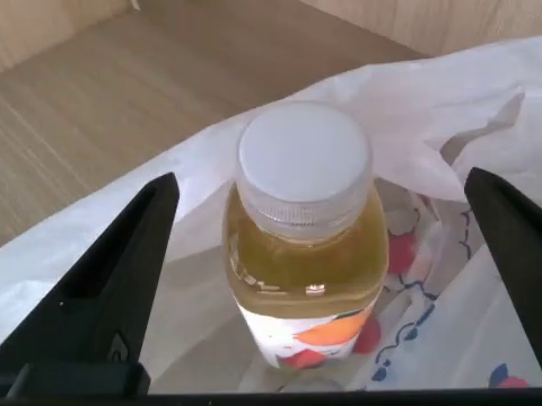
Ranking the point at (332,24) and the point at (131,143) by depth, the farther comes out as the point at (332,24).
Looking at the point at (111,28) and the point at (404,25), the camera sits closer to the point at (404,25).
The offset in depth of the point at (283,29) relative to the point at (401,25) is 7.0 centimetres.
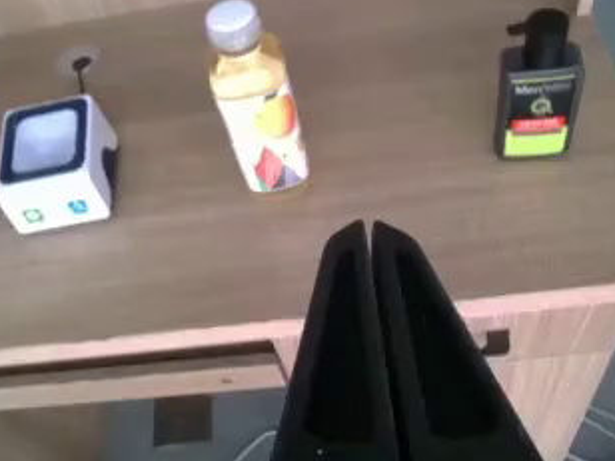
Ranking the point at (314,0) and the bottle located at (254,96) by depth, the farther comes out as the point at (314,0).
Looking at the point at (152,88) and the scanner located at (52,166), the camera sits closer to the scanner located at (52,166).
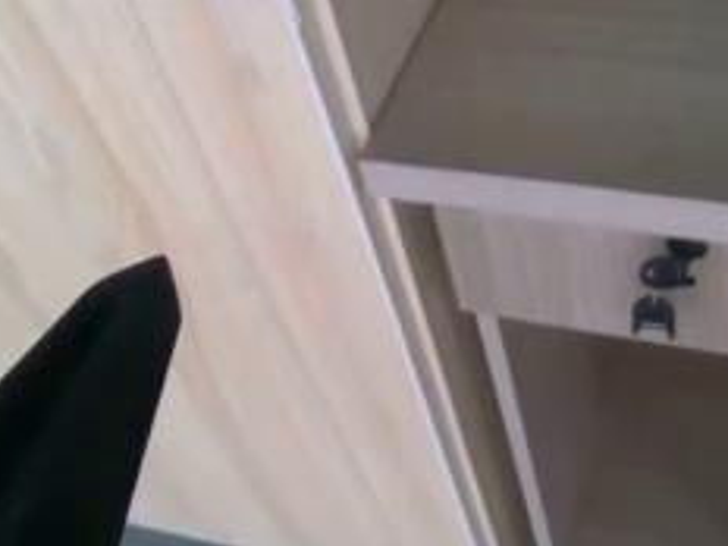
Ranking the point at (255,199) and the point at (553,465) by depth, the farther comes out as the point at (553,465).
